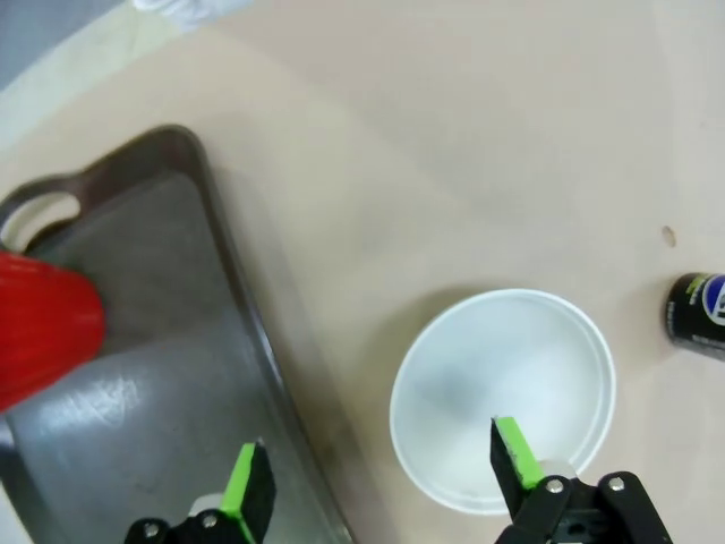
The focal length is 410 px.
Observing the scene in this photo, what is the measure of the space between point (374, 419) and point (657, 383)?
0.188 meters

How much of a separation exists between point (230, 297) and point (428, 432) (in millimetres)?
136

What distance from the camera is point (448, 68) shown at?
0.708ft

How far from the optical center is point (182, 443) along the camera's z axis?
22.7 centimetres

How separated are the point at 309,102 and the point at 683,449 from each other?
34.8 centimetres

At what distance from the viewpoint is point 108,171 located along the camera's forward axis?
208 millimetres

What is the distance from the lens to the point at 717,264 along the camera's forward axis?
0.210 metres

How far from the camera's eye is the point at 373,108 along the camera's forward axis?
0.219 m

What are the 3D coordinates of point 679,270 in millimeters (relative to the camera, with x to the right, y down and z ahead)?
(207, -5, 212)

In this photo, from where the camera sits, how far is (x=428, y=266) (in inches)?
8.68

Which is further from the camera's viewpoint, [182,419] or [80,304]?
[182,419]

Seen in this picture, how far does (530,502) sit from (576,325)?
0.118 metres

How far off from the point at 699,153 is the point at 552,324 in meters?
0.177

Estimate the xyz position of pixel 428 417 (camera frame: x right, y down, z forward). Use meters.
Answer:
(0.038, 0.079, 0.223)

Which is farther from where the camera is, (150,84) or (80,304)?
(150,84)

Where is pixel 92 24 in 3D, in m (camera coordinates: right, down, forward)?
(-0.210, -0.197, 0.225)

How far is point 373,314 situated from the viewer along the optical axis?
22.3 centimetres

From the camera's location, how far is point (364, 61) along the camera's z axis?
0.714 ft

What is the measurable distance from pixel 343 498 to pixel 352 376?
3.14 inches

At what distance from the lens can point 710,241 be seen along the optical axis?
210 mm
